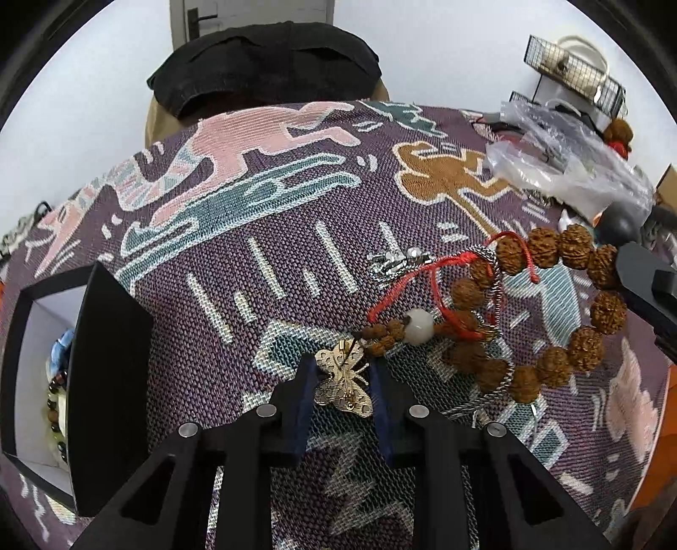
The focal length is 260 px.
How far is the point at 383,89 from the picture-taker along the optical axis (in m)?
0.424

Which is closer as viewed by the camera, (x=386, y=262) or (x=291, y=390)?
(x=291, y=390)

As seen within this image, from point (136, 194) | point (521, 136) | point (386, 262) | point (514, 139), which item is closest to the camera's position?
point (386, 262)

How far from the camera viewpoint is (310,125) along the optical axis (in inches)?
10.61

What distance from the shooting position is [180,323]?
133 mm

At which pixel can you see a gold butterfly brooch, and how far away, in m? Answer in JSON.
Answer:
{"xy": [343, 382], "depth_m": 0.113}

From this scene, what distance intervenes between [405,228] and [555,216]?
221mm

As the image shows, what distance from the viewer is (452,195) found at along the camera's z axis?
0.699ft

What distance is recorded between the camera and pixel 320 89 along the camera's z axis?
37.1cm

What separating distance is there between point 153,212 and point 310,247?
15.6cm

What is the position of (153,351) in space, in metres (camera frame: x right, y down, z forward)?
(-0.110, 0.034, 0.121)

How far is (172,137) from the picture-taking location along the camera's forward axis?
0.706 feet

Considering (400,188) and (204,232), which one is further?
(400,188)

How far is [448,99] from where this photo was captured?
702 millimetres

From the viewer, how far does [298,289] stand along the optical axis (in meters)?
0.150

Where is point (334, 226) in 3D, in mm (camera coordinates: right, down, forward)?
(-4, -48, 179)

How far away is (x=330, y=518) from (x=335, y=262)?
14.4 cm

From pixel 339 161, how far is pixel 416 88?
3.150 ft
